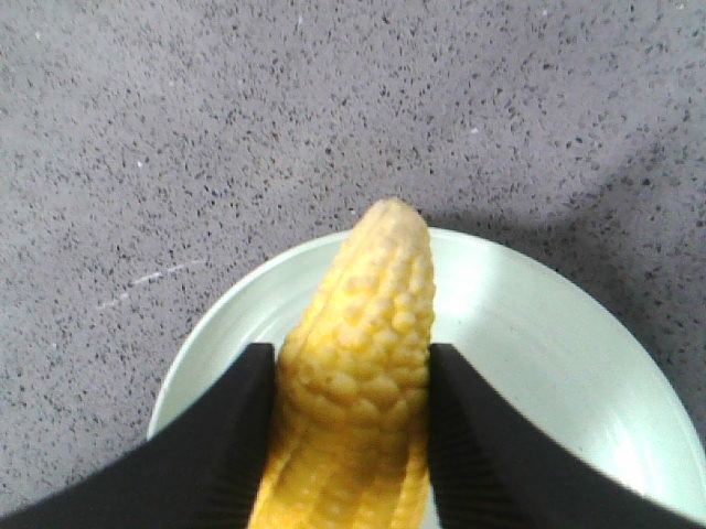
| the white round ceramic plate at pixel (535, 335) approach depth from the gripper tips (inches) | 3 |
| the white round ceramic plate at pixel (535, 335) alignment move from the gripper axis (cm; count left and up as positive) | [-6, -3] |
